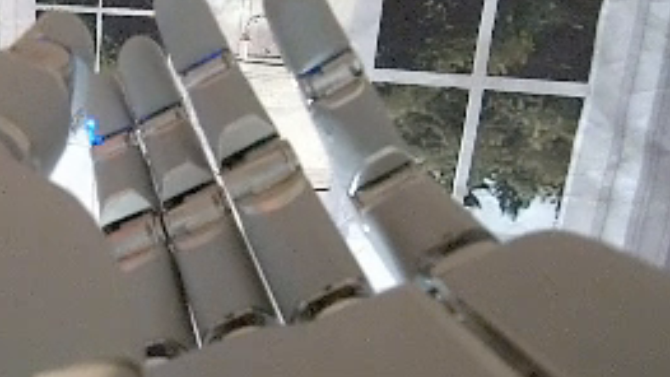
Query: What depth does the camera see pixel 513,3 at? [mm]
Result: The camera is 558 millimeters from pixel 513,3.
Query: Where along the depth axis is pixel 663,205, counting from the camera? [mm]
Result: Around 587 millimeters.
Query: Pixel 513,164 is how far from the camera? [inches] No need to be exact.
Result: Somewhere near 23 inches.
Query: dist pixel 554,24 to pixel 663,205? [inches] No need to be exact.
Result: Close to 6 inches.
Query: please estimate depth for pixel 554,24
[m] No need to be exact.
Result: Looks like 0.56 meters.
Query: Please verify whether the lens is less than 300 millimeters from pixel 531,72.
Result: no
